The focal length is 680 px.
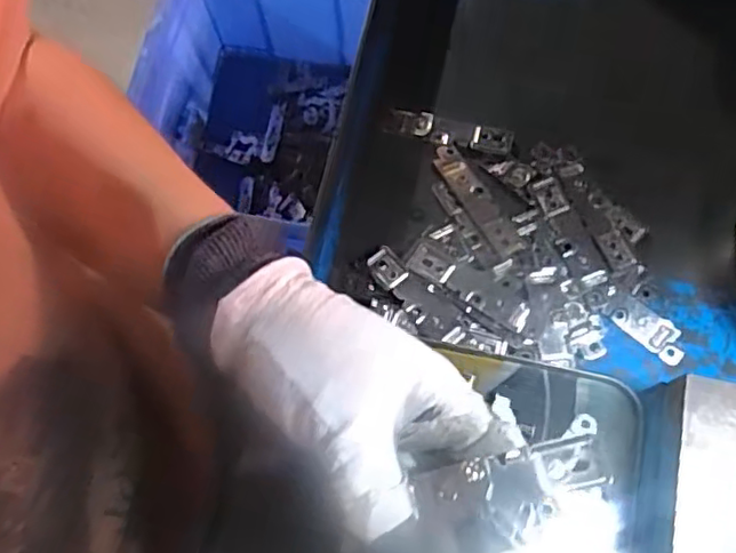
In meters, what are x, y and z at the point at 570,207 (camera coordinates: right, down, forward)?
(0.128, -0.044, 0.430)

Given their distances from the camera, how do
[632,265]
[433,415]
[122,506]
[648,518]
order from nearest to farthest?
[433,415] < [648,518] < [122,506] < [632,265]

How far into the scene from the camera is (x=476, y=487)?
258 millimetres

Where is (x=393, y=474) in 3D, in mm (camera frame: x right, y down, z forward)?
(9, 73, 250)

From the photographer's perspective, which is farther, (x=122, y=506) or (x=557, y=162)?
(x=557, y=162)

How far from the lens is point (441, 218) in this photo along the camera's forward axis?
17.19 inches

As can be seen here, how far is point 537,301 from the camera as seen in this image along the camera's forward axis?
0.402 m

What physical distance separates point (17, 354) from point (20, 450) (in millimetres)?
37

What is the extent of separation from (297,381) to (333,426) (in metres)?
0.021

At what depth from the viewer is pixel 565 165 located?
442 millimetres

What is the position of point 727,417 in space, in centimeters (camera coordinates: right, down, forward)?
(15.5, 6.1, 29.3)

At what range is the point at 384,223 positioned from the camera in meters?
0.447

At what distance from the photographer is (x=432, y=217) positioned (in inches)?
17.30

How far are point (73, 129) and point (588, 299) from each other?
0.975 feet

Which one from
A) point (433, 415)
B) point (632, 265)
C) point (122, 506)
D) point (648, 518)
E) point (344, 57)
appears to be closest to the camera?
point (433, 415)

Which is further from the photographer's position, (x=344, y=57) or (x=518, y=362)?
(x=344, y=57)

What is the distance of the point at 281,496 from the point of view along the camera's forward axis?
34.5 centimetres

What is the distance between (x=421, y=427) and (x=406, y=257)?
0.172 metres

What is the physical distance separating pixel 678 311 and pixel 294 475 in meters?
0.249

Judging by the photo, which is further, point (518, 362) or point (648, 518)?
point (518, 362)

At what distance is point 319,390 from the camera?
251 mm

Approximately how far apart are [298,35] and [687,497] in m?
0.893

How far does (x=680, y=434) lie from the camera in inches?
11.85
